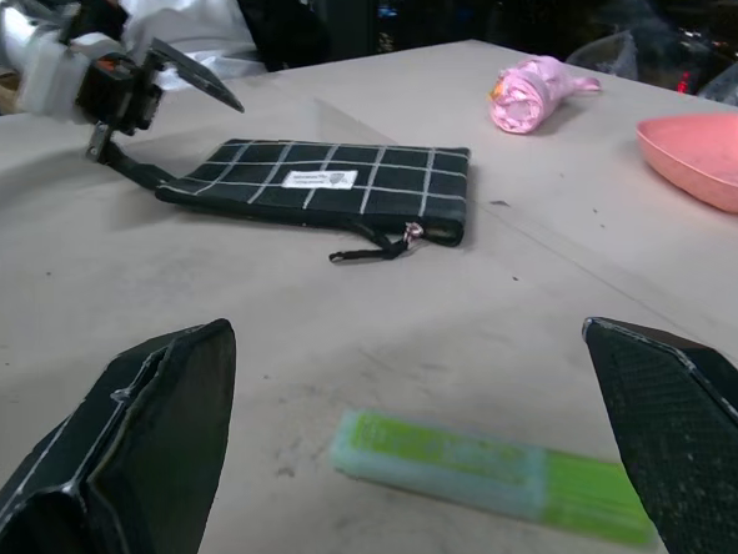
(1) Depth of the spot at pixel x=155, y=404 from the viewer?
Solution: Roughly 0.065 m
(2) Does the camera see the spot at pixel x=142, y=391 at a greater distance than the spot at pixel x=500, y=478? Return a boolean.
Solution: False
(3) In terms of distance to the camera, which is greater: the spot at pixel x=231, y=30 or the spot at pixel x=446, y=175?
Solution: The spot at pixel x=231, y=30
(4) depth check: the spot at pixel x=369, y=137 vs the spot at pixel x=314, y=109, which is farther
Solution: The spot at pixel x=314, y=109
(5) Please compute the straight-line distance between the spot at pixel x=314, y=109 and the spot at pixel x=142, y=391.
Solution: Roughly 0.527 m
